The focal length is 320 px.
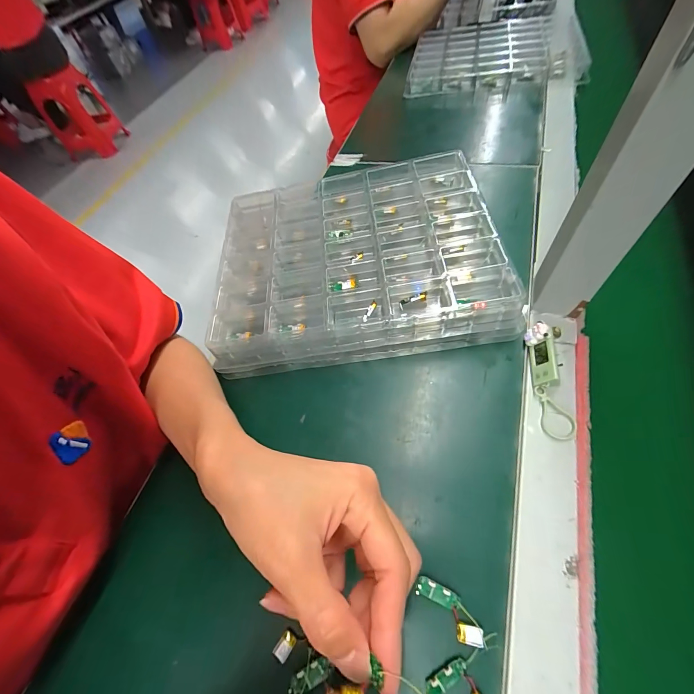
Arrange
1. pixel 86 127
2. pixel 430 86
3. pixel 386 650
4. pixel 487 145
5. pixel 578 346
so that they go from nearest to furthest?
1. pixel 386 650
2. pixel 578 346
3. pixel 487 145
4. pixel 430 86
5. pixel 86 127

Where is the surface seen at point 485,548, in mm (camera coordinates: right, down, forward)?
(100, 145, 234)

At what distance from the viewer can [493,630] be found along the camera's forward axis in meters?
0.21

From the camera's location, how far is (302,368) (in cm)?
32.7

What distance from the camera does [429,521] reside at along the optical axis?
9.81 inches

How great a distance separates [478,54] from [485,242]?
51.5 cm

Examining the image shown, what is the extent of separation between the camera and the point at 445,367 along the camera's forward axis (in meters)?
0.31

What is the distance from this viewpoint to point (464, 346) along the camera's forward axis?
314 millimetres

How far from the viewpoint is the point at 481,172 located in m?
0.45

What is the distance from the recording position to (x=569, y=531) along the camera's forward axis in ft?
0.75

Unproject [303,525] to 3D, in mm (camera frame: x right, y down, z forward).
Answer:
(-20, 82, 149)

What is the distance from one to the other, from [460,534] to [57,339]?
30.2 cm

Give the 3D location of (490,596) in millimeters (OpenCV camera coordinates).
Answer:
(96, 167, 216)

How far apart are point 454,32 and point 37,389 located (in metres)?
0.87

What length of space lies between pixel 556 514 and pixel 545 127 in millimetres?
524

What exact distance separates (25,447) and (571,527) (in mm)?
357

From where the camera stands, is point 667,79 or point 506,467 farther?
point 506,467

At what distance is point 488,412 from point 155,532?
0.30m

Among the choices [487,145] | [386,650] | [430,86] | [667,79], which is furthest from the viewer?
[430,86]

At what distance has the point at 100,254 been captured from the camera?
246 millimetres

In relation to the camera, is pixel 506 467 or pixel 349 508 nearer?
pixel 349 508

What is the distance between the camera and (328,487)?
161mm

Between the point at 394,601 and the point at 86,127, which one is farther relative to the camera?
the point at 86,127
